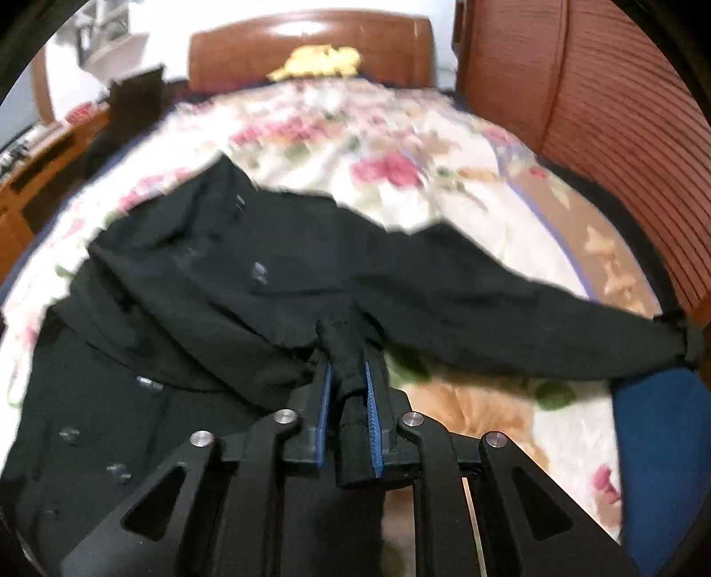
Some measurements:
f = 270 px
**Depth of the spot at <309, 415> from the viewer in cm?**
~8.0 centimeters.

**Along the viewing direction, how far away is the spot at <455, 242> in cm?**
~25.6 centimeters.

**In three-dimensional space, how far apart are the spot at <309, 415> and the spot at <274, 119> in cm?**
~94.5 centimeters.

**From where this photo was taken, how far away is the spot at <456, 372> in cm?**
~21.6 centimeters.

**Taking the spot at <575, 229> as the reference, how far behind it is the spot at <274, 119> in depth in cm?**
~45.1 centimeters.

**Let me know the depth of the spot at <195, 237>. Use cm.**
~31.9 centimeters.

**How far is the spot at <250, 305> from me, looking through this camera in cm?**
~22.9 centimeters.

